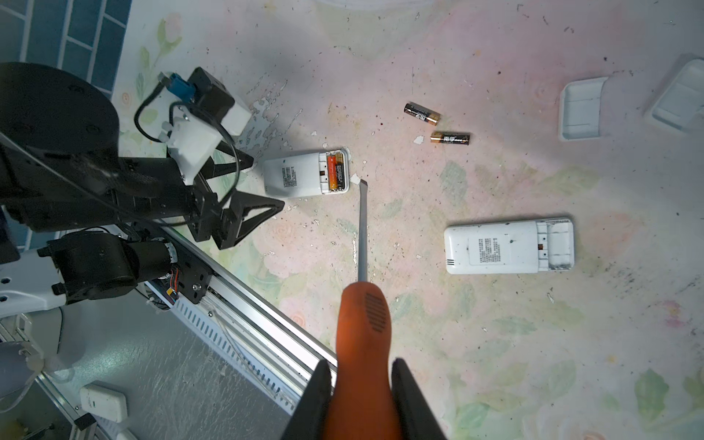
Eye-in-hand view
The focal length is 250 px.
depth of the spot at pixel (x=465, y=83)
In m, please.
0.291
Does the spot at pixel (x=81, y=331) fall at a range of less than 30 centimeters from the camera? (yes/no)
no
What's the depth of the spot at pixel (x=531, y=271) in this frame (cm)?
27.1
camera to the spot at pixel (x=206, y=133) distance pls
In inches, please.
9.3
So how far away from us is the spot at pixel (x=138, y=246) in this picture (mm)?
396
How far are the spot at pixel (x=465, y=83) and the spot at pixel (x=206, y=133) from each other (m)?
0.285
